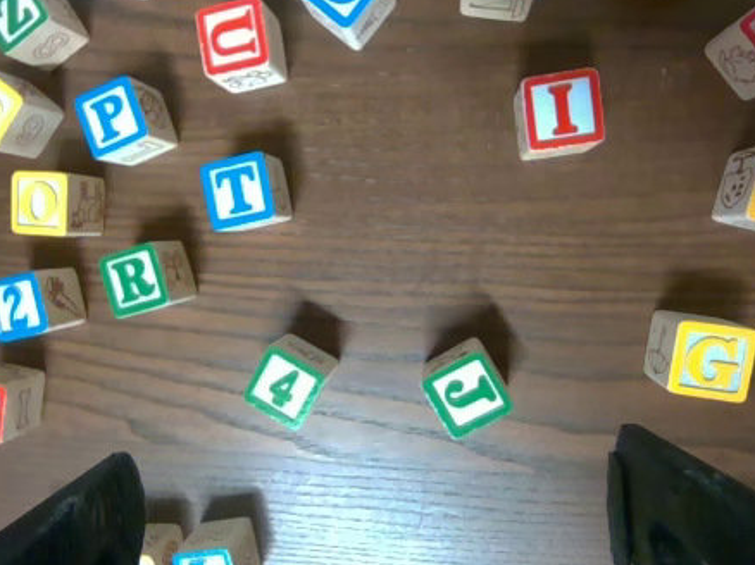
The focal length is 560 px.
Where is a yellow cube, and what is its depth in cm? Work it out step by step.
Position in the image: (57, 198)
Edges: (57, 173), (57, 235)
Size in the image = 235 - 173 = 62 px
Physical size: about 2.9 cm
Distance from the camera = focal length * physical size / size in the image = 560 * 2.9 / 62 = 26.2 cm
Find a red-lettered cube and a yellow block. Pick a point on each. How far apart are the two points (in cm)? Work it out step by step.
Red-lettered cube: pixel (559, 97), depth: about 22.3 cm
Yellow block: pixel (716, 347), depth: about 22.1 cm
Offset across the image: about 11.8 cm
Depth offset = 22.3 - 22.1 = 0.2 cm
Straight-line distance = sqrt(offset across the image^2 + depth offset^2) = sqrt(11.8^2 + 0.2^2) = 11.8 cm
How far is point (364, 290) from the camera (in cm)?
27.3
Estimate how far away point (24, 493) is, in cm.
31.4
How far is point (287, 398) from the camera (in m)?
0.25
